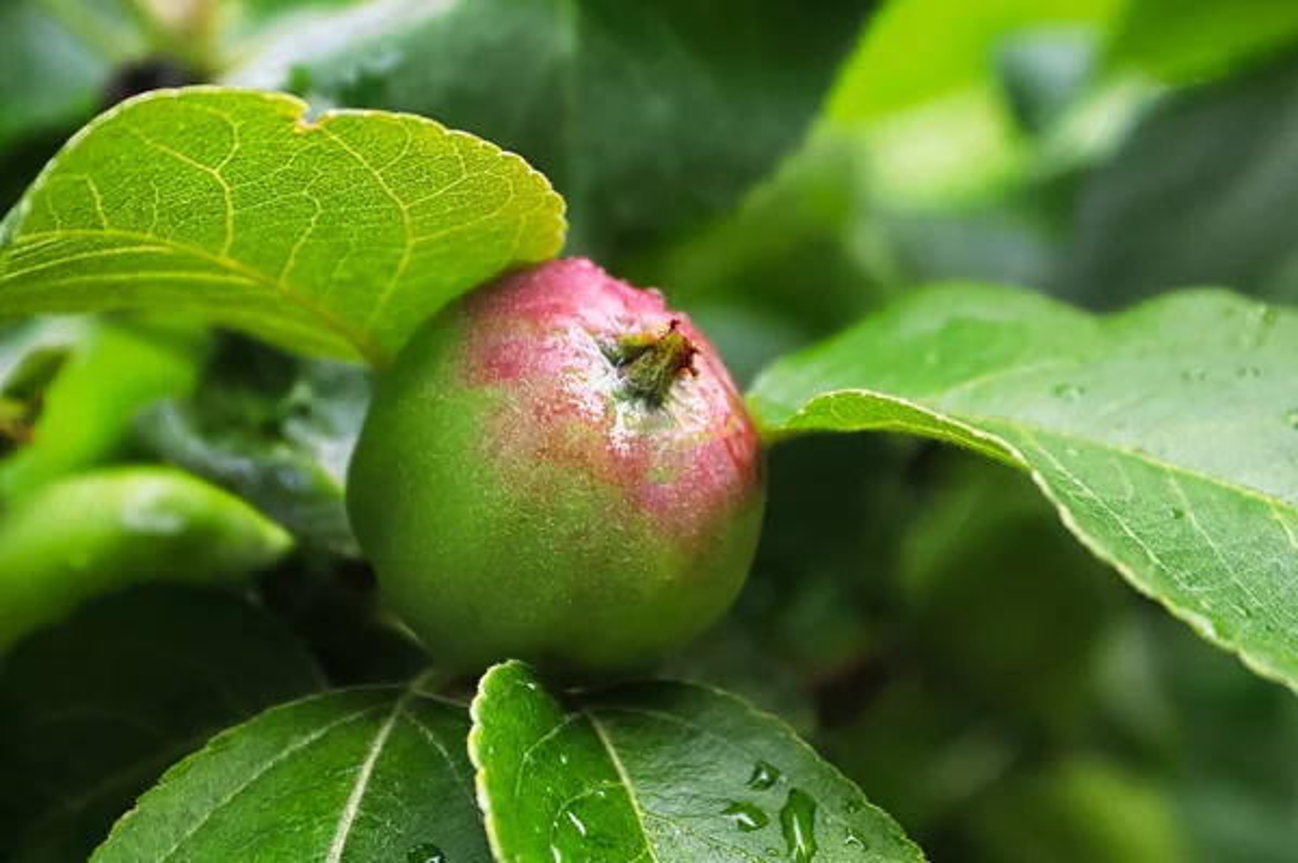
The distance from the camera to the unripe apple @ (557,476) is 18 centimetres.
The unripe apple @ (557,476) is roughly 3 centimetres across.
